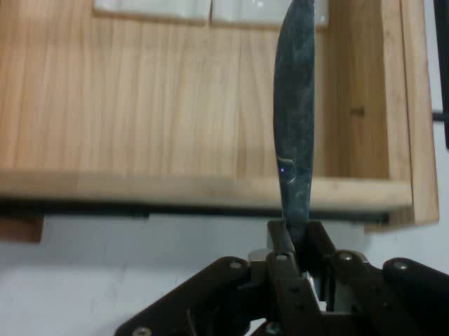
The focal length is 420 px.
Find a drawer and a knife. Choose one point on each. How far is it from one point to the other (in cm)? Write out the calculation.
Drawer: pixel (140, 105), depth ≈ 40.9 cm
Knife: pixel (295, 125), depth ≈ 17.0 cm
Difference across the image ≈ 11.7 cm
Depth difference = 40.9 − 17.0 = 23.9 cm
Total distance = √(difference across the image² + depth difference²) = √(11.7² + 23.9²) = 26.6 cm
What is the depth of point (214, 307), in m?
0.12
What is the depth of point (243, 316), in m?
0.13
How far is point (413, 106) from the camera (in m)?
0.31
